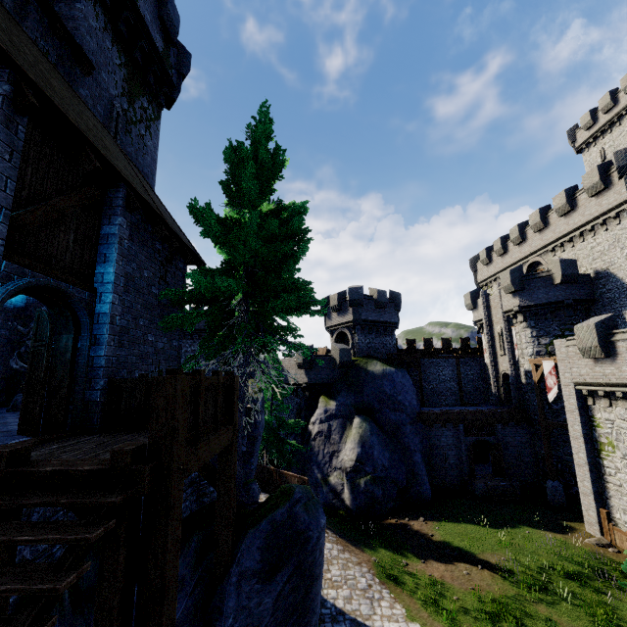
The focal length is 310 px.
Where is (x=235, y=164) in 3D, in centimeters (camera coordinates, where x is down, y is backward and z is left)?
(-504, -1057, 263)

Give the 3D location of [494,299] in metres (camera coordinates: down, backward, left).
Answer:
(-1.38, -30.42, -17.54)

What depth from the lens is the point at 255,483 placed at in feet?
30.8

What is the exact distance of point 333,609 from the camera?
1225 cm

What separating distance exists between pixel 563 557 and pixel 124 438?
20.6m

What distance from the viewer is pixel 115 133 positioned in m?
13.0

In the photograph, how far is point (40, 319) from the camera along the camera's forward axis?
688 cm

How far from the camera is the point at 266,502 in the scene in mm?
7832

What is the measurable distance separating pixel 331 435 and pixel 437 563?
1070 centimetres

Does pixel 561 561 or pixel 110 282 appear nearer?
pixel 110 282

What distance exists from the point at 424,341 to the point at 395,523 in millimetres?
19790

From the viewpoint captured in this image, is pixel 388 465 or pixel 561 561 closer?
pixel 561 561

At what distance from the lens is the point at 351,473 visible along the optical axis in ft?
72.3

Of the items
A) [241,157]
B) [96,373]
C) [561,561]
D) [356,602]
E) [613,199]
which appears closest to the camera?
[96,373]

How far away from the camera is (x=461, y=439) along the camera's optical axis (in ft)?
82.4

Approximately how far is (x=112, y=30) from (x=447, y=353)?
35.5m

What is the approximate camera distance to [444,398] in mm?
32688

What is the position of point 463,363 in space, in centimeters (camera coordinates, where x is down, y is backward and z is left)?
(538, -3341, -1602)

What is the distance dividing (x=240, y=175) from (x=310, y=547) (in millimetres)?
10716

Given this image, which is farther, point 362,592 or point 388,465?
point 388,465

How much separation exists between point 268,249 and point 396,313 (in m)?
25.3

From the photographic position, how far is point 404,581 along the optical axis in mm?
13945

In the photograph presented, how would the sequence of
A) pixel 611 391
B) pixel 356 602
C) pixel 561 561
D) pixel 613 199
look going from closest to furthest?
pixel 356 602
pixel 561 561
pixel 611 391
pixel 613 199
